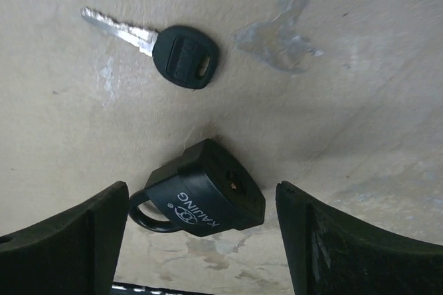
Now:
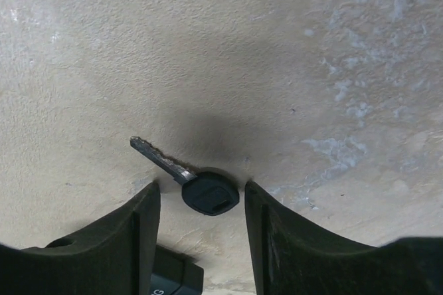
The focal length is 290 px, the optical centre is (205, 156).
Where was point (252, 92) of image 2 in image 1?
out of view
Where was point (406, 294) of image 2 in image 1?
on the gripper
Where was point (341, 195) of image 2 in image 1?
[347, 15]
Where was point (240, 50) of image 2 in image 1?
out of view
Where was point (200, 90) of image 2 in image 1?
out of view
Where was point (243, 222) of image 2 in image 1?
[240, 105]
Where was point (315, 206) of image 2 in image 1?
[320, 50]
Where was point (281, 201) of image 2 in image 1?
[269, 53]
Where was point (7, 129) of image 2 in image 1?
out of view
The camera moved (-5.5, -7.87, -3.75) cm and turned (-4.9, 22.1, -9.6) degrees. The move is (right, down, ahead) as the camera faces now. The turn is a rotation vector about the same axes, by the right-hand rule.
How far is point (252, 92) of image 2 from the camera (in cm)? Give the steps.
In image 1: out of view, so can't triangulate
Depth by eye ≈ 11.2 cm
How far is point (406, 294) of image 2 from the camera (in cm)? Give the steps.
In image 1: it moves with the camera, so can't triangulate
Depth by eye ≈ 3.5 cm
